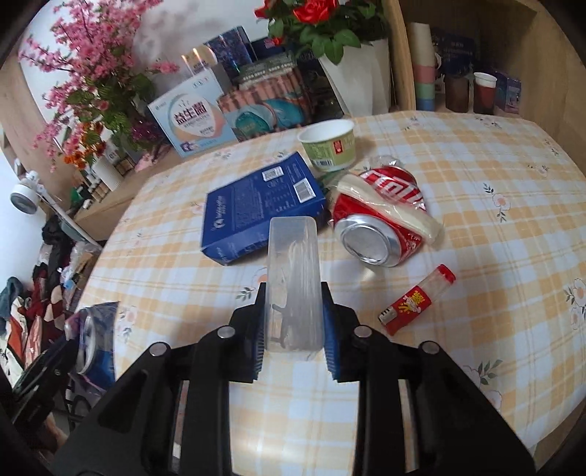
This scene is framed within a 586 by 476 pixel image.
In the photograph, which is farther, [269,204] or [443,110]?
[443,110]

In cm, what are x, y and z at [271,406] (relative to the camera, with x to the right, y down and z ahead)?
(-2.0, 15.2, 15.6)

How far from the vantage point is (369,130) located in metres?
0.378

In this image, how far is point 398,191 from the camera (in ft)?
0.676

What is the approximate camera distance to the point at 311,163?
355 mm

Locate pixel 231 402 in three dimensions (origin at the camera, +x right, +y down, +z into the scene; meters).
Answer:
(-0.059, 0.160, 0.165)

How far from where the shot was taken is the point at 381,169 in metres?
0.221

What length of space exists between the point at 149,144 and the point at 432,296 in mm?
1117

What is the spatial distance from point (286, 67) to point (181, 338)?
633mm

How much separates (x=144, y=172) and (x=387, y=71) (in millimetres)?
972

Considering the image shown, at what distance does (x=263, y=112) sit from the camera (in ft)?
1.524

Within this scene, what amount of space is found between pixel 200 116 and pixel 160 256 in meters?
0.449

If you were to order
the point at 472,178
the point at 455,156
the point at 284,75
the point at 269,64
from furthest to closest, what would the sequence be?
the point at 269,64
the point at 284,75
the point at 455,156
the point at 472,178

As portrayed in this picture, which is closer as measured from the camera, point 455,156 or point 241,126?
point 455,156

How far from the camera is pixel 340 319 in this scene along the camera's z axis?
0.272 feet

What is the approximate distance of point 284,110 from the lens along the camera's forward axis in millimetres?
452

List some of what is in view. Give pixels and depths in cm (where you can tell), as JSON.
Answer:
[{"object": "clear plastic container", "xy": [293, 278]}, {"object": "yellow-checked counter", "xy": [476, 204], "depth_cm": 21.2}]

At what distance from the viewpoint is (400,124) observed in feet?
1.196
